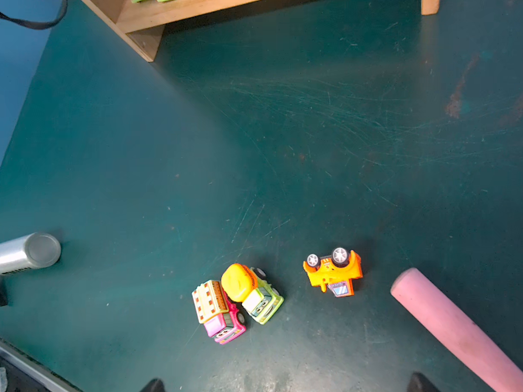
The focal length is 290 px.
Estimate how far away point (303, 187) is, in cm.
28.2
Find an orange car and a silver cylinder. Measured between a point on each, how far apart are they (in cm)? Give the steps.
Orange car: at (331, 272), depth ≈ 22.4 cm
Silver cylinder: at (31, 252), depth ≈ 38.9 cm
Gap in the image plane ≈ 38.0 cm
Depth gap = 38.9 − 22.4 = 16.5 cm
Straight-line distance = √(gap in the image plane² + depth gap²) = √(38.0² + 16.5²) = 41.4 cm
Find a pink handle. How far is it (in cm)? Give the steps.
Location: (422, 298)
Edge pixels: (462, 361), (487, 335)
Apparent size = √((487 − 462)² + (361 − 335)²) = 36 px
True size ≈ 2.2 cm
Distance from the camera = focal length × true size ÷ apparent size = 290 × 2.2 ÷ 36 = 17.7 cm
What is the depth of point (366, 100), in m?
0.275
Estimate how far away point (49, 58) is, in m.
0.609
